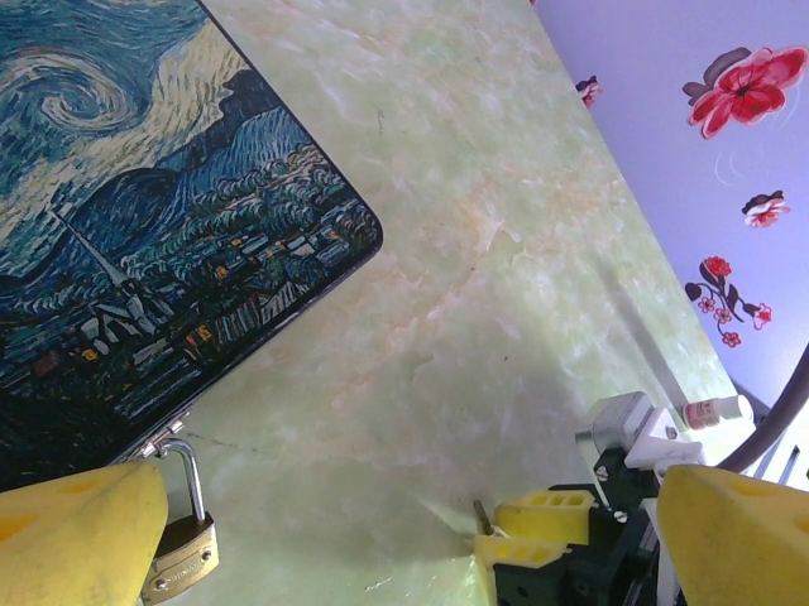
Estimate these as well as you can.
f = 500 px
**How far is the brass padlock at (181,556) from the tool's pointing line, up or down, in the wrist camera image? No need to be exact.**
down 10 centimetres

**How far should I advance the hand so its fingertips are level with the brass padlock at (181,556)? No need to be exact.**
5 centimetres

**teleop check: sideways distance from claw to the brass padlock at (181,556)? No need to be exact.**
left 9 centimetres

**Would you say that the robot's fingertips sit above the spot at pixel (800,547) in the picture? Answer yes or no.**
yes

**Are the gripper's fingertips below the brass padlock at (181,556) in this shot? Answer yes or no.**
no

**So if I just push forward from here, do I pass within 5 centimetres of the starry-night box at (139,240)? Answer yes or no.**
no

